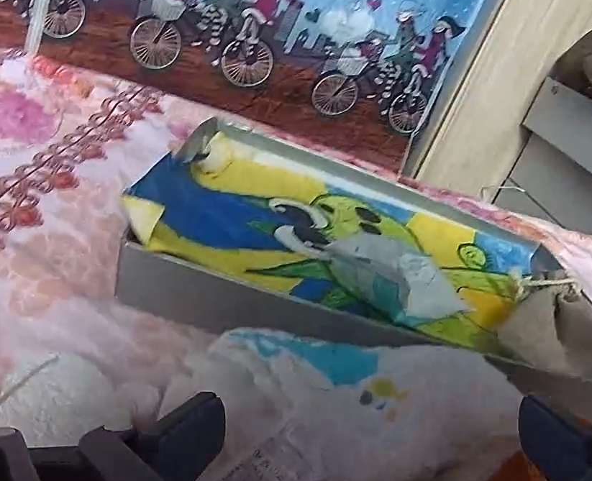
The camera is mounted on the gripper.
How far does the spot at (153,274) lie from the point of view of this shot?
10.7 inches.
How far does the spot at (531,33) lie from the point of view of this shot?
41.1 inches.
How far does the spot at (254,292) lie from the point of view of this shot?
10.7 inches.
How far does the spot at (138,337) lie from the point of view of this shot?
10.4 inches.
